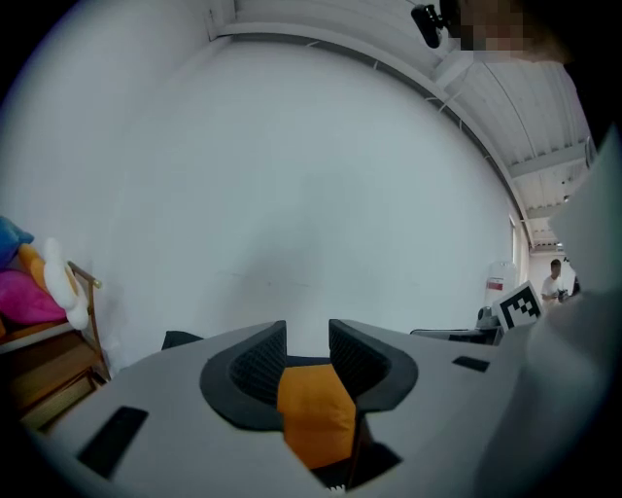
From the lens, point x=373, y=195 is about 22.5 in away.
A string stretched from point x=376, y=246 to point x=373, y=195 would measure 8.7 in.
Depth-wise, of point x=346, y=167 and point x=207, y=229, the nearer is point x=207, y=229.
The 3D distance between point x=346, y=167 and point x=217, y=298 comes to 28.2 in.
